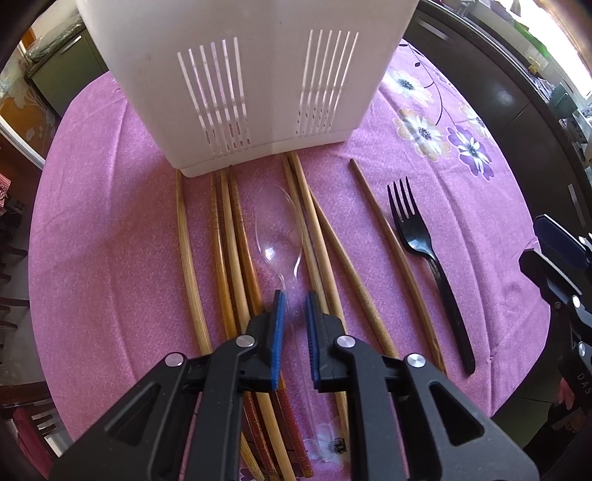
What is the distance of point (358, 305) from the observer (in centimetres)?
13.2

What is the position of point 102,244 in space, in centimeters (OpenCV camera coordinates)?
(-14.6, 0.2, 12.8)

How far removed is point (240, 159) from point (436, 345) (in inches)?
7.33

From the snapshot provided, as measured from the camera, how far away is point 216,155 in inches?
5.06

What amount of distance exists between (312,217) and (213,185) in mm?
70

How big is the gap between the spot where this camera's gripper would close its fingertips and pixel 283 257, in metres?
0.027

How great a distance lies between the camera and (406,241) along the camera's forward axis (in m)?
0.142

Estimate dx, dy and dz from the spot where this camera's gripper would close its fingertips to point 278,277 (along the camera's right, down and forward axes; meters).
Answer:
(-0.009, -0.014, 0.002)

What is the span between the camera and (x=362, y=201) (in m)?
0.150

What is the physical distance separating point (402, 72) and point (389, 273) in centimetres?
25.8

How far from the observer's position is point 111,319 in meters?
0.115

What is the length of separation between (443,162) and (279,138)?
14.9 cm

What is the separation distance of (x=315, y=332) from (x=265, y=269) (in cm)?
5.7

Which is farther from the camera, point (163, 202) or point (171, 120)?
point (163, 202)

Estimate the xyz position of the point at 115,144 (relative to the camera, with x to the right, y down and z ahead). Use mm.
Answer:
(-169, -93, 151)

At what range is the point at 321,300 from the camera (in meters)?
0.129

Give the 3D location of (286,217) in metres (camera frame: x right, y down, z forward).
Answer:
(-0.005, -0.016, 0.143)

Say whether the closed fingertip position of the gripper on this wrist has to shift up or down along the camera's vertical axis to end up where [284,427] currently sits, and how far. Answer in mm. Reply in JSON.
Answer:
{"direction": "down", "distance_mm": 81}

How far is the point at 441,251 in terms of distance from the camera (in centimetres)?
14.5

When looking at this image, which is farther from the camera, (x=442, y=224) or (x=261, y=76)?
(x=442, y=224)

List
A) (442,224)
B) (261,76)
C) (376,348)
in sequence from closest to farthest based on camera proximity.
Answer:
(261,76), (376,348), (442,224)

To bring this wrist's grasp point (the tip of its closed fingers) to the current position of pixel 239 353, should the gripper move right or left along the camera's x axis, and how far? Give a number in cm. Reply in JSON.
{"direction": "left", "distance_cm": 1.9}

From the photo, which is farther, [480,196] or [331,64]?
[480,196]

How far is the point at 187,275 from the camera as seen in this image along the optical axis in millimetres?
127

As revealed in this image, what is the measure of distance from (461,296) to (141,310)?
22.9cm

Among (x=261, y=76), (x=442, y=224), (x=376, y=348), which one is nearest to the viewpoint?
(x=261, y=76)

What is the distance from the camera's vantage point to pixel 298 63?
8.0 centimetres
